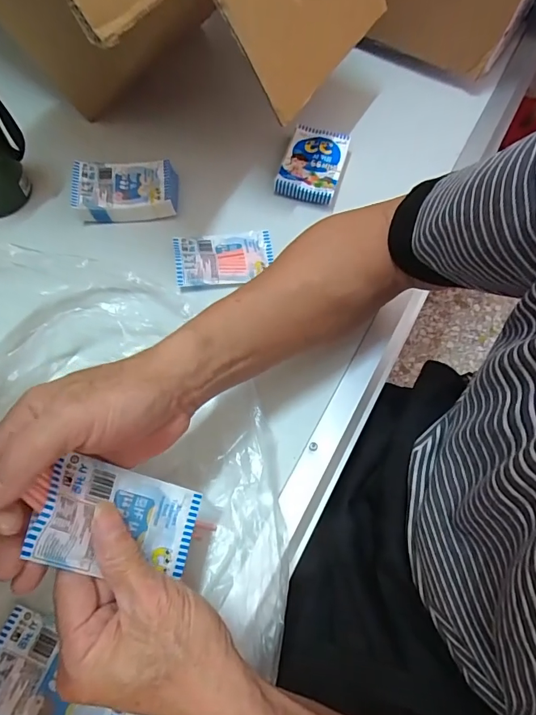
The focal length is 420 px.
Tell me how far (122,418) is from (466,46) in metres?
1.319

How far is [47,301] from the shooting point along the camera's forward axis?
0.397m

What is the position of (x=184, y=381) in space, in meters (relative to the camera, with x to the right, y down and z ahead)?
(-0.051, 0.015, 0.259)

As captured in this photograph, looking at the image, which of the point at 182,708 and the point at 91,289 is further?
the point at 91,289

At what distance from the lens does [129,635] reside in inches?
8.53

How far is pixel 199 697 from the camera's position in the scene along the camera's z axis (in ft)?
0.700

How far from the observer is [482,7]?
99.4 cm

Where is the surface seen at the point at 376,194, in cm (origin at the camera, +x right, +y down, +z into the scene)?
(19.3, -29.0, 77.6)

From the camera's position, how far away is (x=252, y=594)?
319mm

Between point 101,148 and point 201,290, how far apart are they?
26.8 cm

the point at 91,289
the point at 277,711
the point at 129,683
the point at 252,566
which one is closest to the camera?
the point at 129,683

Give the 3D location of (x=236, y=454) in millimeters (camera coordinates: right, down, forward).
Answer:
(-26, 79, 342)

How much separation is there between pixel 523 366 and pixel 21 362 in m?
0.401

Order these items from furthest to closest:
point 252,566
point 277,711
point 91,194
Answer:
point 91,194 → point 252,566 → point 277,711

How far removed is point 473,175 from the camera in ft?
0.933

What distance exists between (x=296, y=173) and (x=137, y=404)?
37.4 cm

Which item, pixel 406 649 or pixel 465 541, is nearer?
pixel 465 541

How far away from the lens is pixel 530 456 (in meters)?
0.243

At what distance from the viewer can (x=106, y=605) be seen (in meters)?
0.239

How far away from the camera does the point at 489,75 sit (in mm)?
666

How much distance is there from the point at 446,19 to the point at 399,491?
42.91 inches

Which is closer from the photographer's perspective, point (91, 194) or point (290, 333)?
point (290, 333)

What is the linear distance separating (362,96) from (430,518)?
55.1cm
